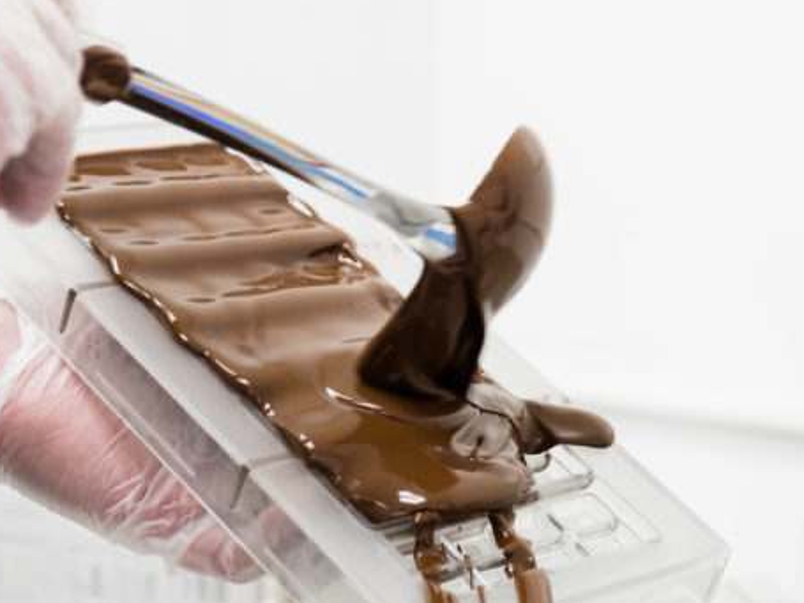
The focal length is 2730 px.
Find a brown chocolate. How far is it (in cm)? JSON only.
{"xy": [345, 336], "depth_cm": 88.3}
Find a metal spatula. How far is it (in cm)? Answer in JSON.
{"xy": [267, 149], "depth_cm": 82.7}
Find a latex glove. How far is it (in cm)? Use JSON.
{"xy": [91, 464], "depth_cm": 94.3}
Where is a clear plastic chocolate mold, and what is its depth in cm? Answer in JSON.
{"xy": [317, 531], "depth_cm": 81.0}
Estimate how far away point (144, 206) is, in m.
0.902
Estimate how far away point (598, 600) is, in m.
0.848
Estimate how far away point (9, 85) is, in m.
0.757
